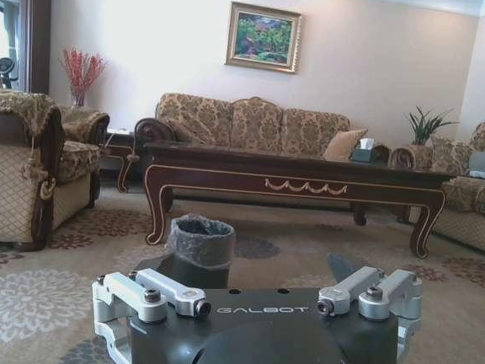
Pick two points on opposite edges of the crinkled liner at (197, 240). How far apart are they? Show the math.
Real size ≈ 22.1 cm
Edges: (170, 233), (232, 249)
Size in pixels = √((232 − 170)² + (249 − 233)²) = 64 px
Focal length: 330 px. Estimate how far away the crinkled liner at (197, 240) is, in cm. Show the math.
Depth = focal length × real size / size in pixels = 330 × 22.1 / 64 = 114.0 cm
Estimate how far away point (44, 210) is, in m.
1.452
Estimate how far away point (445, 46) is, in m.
3.971
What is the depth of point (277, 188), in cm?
176.1
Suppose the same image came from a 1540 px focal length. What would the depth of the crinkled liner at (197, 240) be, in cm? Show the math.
Depth = focal length × real size / size in pixels = 1540 × 22.1 / 64 = 531.8 cm
